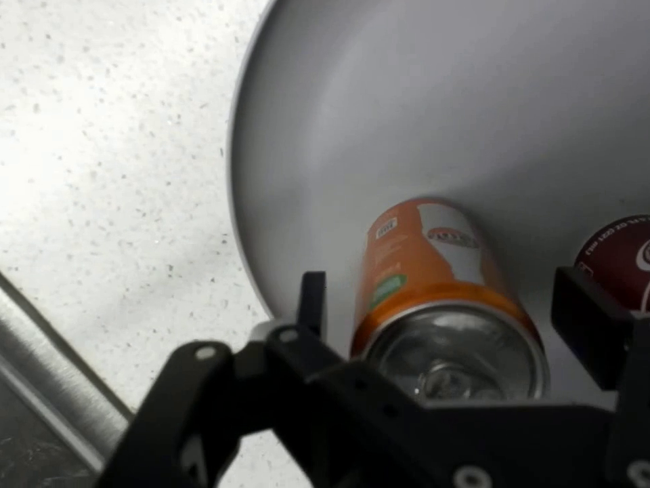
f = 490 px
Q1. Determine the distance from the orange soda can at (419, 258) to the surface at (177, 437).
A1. 9.3 centimetres

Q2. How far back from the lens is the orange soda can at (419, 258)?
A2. 15.6 centimetres

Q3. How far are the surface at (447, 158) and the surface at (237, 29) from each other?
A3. 10.7 centimetres

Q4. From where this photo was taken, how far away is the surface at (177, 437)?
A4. 8.7 centimetres

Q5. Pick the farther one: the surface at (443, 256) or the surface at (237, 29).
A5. the surface at (237, 29)

